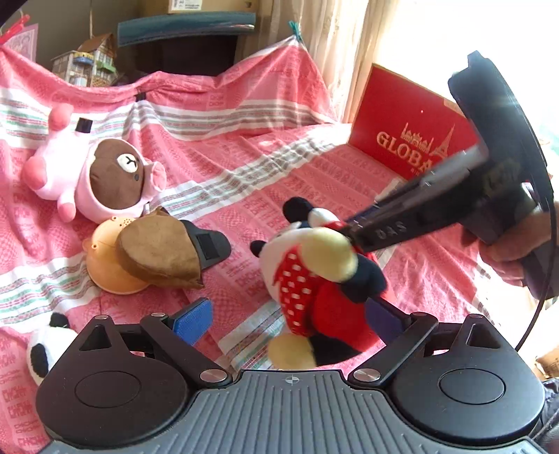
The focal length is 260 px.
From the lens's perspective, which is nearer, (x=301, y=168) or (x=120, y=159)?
(x=120, y=159)

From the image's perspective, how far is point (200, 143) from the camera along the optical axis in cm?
56.9

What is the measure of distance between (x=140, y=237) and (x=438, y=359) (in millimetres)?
290

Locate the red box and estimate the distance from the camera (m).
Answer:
(401, 139), 0.561 m

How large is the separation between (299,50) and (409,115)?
35.2 cm

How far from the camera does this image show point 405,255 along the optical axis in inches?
16.30

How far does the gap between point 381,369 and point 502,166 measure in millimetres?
115

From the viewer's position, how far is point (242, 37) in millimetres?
632

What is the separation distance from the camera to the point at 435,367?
0.058 metres

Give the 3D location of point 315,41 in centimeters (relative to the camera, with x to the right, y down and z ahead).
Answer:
(7.4, -55.4, 59.0)

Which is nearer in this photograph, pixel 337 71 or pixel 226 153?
pixel 226 153

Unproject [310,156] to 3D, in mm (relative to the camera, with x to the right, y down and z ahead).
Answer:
(48, -186, 588)

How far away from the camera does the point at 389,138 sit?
1.919 feet

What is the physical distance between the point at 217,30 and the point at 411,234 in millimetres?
699

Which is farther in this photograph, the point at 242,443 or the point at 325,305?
the point at 325,305

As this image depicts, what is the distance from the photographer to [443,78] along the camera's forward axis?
2.751ft

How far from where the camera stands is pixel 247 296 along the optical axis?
12.05 inches

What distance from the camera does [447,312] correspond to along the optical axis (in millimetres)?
338
